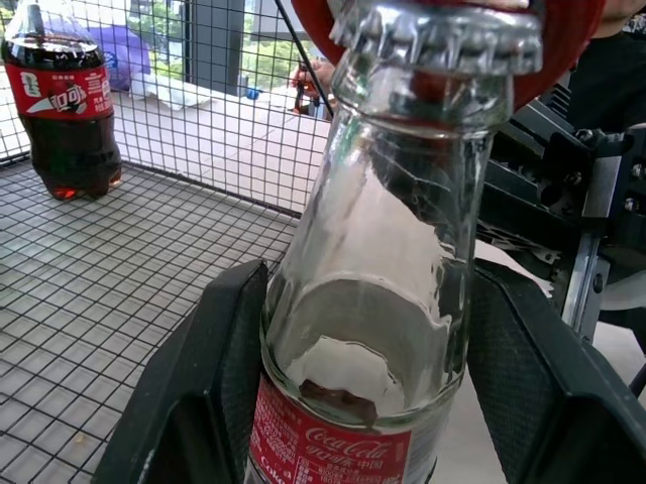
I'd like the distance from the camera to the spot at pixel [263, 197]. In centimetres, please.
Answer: About 36 centimeters.
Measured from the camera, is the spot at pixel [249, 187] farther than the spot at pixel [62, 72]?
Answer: yes
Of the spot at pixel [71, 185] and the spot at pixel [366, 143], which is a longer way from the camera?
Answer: The spot at pixel [71, 185] is farther.
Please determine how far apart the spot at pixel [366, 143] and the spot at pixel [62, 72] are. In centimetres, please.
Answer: Approximately 28 centimeters.
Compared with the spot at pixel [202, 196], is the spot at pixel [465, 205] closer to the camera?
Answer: yes
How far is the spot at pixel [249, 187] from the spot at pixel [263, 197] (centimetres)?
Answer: Approximately 2 centimeters.
